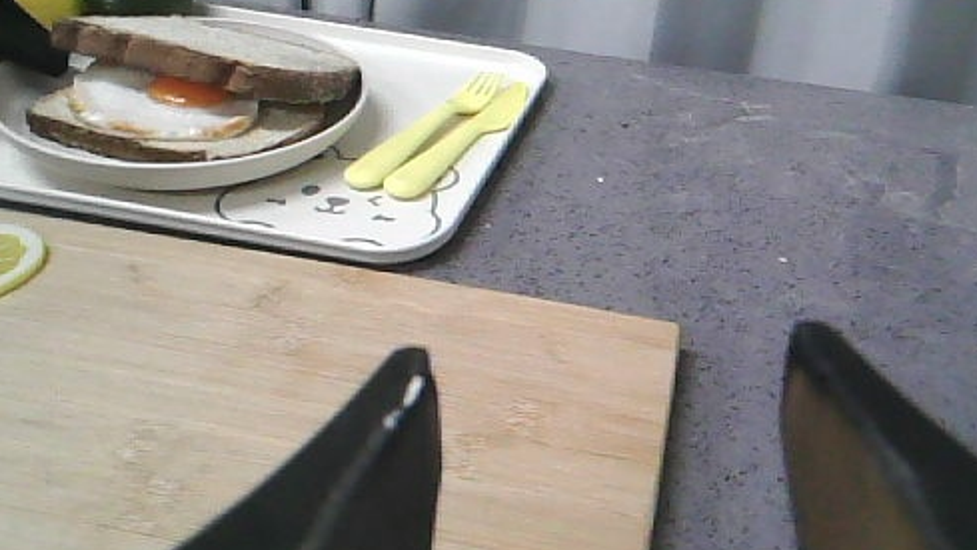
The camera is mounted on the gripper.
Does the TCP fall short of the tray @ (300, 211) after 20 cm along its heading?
yes
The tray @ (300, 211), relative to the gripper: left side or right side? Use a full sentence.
To bring the tool in line with the tray @ (300, 211), nudge it left.
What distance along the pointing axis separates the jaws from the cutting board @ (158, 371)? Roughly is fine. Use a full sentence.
The fingertips would draw level with the cutting board @ (158, 371) after a forward move of 22 cm.
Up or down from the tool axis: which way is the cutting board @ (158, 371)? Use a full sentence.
In the end effector's frame, the vertical direction toward the cutting board @ (158, 371) is down.
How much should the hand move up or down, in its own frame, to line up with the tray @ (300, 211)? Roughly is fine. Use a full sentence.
The gripper's vertical error to the tray @ (300, 211), expressed in its own frame, is 14 cm down.
